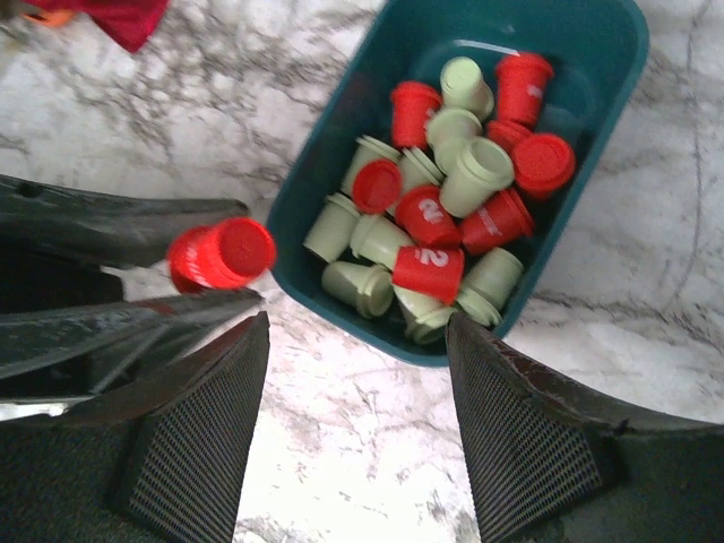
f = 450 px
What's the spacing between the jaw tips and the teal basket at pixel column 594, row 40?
26cm
